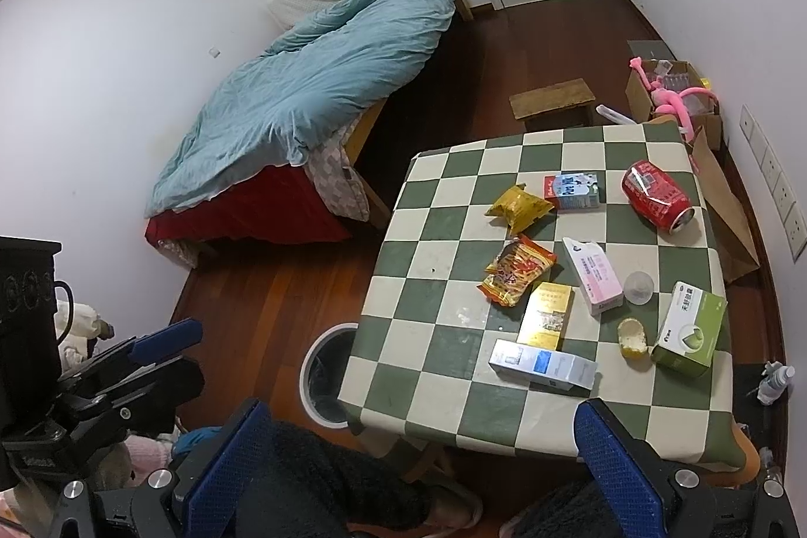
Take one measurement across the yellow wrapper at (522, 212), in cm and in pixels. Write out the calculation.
Real span ≈ 6.5 cm
Edges: (503, 192), (533, 223)
Span in the image = √((533 - 503)² + (223 - 192)²) = 43 px
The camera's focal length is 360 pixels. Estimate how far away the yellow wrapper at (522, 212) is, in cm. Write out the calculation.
Distance = focal length · real span / span in the image = 360 · 6.5 / 43 = 54.4 cm
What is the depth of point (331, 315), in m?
1.25
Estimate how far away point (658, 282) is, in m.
0.41
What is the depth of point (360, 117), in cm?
101.7
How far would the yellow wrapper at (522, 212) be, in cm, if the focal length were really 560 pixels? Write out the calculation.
Distance = focal length · real span / span in the image = 560 · 6.5 / 43 = 84.7 cm
